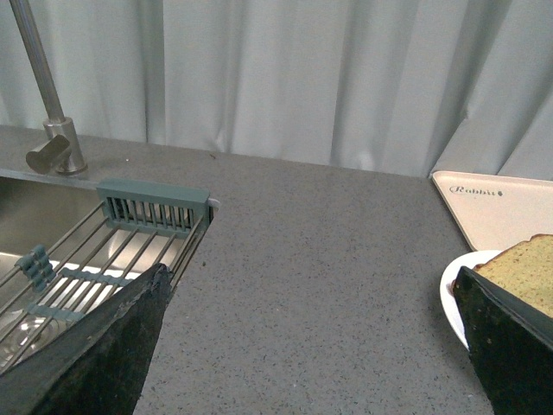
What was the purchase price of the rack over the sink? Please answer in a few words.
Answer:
The photo cannot show this.
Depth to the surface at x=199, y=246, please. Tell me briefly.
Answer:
Approximately 0.479 meters.
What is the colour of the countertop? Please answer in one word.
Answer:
Grey
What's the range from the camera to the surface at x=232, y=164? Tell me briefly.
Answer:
The surface at x=232, y=164 sits about 0.682 meters away.
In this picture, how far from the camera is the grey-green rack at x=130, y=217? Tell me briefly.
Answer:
Roughly 0.556 meters from the viewpoint.
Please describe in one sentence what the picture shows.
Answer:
The picture shows a kitchen countertop with a sink, a metal tap and a rack on the left, a slice of bread on a plate beside a pale board on the right, a curtain behind, and two dark gripper fingers in the foreground.
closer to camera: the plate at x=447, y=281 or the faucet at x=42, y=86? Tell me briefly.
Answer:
The plate sits closer.
